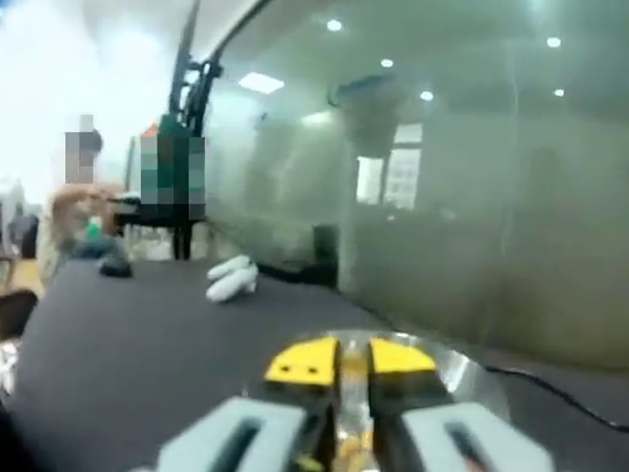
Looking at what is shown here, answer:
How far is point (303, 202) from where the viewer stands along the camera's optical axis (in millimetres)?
827

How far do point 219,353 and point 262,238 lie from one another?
2.431ft

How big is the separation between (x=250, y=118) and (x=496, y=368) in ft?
4.339

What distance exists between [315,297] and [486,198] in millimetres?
419

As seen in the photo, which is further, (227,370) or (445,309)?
(445,309)

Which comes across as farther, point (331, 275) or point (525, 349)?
point (331, 275)

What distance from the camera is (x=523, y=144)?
317 mm

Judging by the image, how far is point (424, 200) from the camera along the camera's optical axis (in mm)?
493

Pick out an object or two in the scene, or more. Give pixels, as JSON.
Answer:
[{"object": "cable", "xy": [569, 398]}, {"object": "frosted glass wall", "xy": [544, 203]}]

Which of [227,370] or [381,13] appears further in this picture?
[381,13]

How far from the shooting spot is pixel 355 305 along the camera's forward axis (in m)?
0.571

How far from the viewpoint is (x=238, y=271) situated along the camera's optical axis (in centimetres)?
56.4

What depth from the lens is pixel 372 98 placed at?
58.0 centimetres

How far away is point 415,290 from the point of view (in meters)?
0.521

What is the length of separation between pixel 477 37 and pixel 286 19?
1043 millimetres

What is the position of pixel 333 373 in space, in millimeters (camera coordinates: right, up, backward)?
(5, -48, -84)

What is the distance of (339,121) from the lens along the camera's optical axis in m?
0.682

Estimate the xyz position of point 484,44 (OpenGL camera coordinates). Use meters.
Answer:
(0.321, 0.378, -0.335)
